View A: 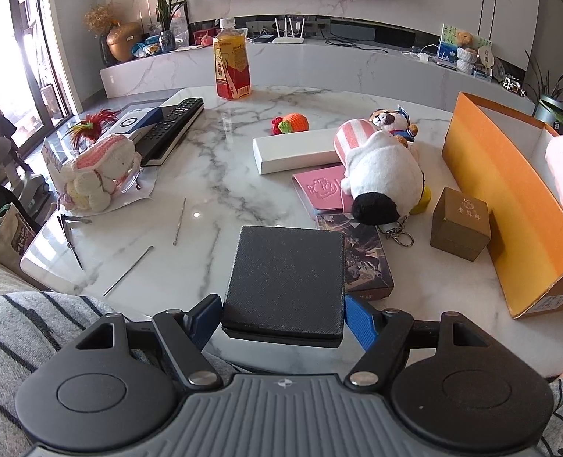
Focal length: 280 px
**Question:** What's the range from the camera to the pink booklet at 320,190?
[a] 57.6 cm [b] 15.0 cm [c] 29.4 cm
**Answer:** c

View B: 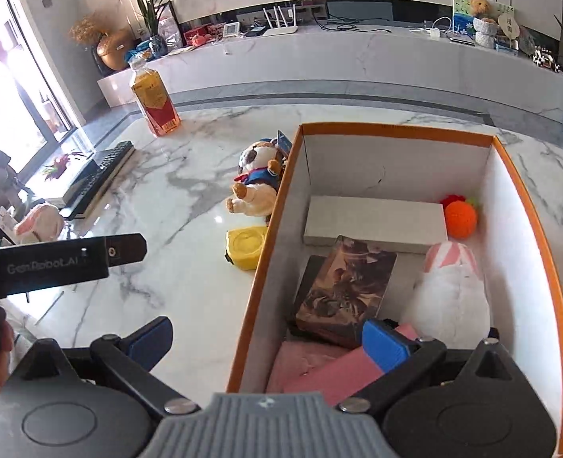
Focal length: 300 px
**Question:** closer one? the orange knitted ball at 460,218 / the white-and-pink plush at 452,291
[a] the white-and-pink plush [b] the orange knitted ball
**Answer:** a

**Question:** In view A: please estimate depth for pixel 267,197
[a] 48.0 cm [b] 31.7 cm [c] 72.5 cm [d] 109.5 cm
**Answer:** b

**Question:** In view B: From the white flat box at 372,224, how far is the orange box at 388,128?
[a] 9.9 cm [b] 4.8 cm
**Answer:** a

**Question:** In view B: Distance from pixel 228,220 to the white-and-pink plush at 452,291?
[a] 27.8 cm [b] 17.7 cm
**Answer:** a

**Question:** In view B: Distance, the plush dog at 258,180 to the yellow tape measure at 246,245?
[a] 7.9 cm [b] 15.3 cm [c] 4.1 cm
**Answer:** a

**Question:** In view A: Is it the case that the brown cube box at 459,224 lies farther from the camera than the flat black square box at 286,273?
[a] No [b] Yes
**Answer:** b

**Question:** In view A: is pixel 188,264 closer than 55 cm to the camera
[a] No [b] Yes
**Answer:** b

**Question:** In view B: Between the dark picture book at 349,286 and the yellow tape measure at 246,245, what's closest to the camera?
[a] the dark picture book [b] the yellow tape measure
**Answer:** a

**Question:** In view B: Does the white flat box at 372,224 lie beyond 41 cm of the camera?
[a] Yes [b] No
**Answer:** b

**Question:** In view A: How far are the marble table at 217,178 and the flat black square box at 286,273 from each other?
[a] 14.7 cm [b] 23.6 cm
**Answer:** b

